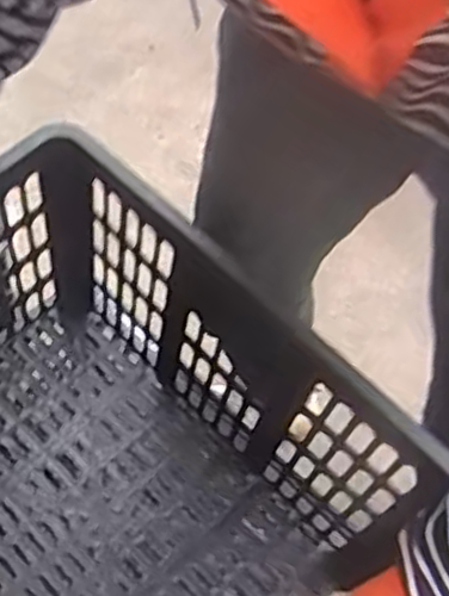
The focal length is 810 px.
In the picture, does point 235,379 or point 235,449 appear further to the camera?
point 235,449

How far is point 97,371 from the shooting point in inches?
35.94

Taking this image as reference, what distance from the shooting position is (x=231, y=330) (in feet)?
2.412

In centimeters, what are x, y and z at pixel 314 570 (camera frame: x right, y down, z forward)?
(9.3, 28.3, 83.7)

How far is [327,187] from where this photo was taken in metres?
0.740

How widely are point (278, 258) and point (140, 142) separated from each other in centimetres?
82.3

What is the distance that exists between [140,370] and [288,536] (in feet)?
0.811

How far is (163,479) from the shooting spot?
0.856 metres

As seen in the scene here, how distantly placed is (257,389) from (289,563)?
21.8 cm

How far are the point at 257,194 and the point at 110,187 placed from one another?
5.19 inches

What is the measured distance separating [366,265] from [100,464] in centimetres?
70.6

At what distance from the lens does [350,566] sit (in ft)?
2.675

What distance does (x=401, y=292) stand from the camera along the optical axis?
1.402 metres

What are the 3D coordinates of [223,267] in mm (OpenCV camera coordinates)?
(-2, -25, 701)

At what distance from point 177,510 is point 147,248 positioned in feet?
0.939

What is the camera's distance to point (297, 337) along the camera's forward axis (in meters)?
0.674

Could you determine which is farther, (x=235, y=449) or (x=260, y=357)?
(x=235, y=449)

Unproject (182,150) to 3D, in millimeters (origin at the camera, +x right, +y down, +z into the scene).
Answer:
(-81, -268, 1512)

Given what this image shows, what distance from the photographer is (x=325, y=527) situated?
83.3 cm

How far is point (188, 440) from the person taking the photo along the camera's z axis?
87.8cm

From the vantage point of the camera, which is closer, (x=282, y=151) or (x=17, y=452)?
(x=282, y=151)
